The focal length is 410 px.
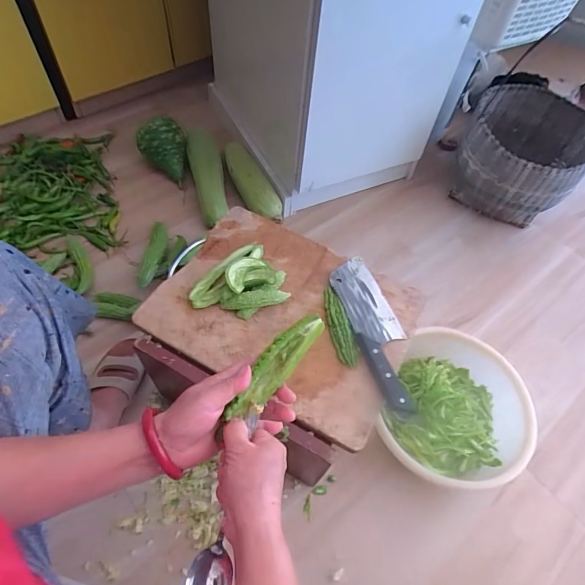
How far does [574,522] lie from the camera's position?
728mm

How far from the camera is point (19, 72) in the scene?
1.098 m

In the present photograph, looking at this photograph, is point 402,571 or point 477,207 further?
point 477,207

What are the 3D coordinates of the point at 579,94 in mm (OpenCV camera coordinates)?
(941, -649, 1335)

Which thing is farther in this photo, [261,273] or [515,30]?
[515,30]

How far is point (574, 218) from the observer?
3.708 ft

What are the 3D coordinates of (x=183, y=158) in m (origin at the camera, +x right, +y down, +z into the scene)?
(-0.287, -0.351, 1.069)

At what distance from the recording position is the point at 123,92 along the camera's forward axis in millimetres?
1185

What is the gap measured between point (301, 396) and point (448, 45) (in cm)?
79.8

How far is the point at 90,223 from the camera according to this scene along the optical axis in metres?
0.982

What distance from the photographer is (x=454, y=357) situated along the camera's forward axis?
82.7 centimetres

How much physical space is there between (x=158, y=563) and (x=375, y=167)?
0.928 meters

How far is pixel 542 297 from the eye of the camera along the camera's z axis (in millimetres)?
991

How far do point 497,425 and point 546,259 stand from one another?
0.504 m

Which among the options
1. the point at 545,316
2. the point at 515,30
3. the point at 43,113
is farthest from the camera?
the point at 43,113

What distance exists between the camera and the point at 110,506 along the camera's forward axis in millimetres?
679

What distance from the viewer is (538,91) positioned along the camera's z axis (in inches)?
41.90

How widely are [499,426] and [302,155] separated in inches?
27.92

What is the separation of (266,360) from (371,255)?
65.3cm

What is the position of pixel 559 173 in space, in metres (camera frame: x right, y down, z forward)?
(0.598, -0.266, 0.913)

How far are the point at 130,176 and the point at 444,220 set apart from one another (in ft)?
2.845

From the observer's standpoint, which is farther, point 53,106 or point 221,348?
point 53,106

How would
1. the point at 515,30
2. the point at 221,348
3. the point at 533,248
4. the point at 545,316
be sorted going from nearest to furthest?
1. the point at 221,348
2. the point at 515,30
3. the point at 545,316
4. the point at 533,248
